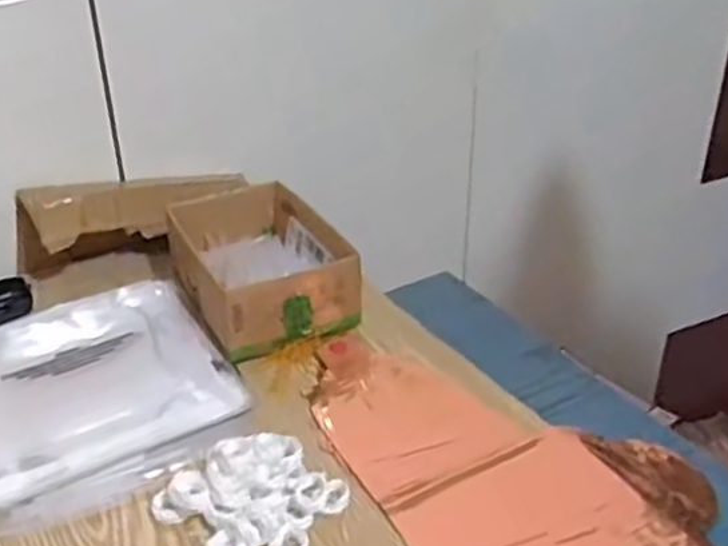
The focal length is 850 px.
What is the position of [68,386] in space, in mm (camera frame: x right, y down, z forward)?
(-239, 93, 665)

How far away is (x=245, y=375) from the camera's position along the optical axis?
0.702 m

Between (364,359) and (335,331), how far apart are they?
41 millimetres

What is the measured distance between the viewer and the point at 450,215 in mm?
1193

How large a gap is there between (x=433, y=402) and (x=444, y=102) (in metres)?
0.564

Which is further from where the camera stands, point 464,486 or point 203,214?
point 203,214

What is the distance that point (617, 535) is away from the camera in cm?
55.7

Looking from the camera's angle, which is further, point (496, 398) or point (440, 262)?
point (440, 262)

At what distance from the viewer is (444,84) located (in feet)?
3.662

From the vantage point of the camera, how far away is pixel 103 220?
83.3 centimetres

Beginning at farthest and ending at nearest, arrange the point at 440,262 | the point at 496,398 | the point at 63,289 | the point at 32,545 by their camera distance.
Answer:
the point at 440,262, the point at 63,289, the point at 496,398, the point at 32,545

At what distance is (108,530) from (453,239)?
0.748 m

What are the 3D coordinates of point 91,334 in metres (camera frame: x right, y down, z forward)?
(-0.238, 0.054, 0.717)

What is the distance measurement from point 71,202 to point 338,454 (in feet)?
1.266

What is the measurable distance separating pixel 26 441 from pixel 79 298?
20.2cm

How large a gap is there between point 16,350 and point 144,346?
0.116 metres

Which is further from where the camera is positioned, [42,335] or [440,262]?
[440,262]

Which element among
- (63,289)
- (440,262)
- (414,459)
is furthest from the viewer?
(440,262)

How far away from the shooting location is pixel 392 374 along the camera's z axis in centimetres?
69.7

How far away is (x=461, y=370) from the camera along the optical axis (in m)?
0.699

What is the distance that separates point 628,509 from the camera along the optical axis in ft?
1.904

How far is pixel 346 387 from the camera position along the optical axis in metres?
0.683

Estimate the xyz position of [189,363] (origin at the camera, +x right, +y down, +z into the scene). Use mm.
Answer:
(-145, 75, 687)
